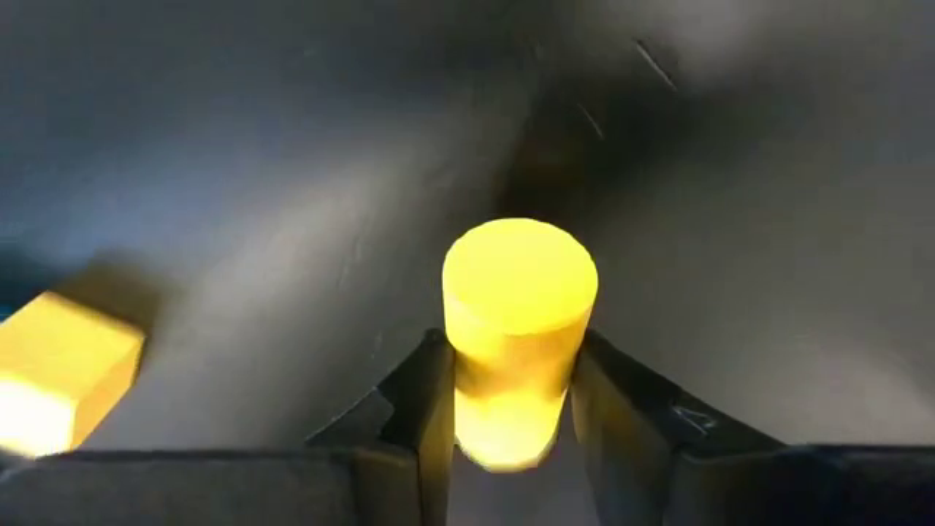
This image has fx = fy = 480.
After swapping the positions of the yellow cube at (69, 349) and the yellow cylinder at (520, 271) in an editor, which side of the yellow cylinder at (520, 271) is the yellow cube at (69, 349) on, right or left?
Right.
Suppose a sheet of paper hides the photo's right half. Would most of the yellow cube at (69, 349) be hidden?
No.
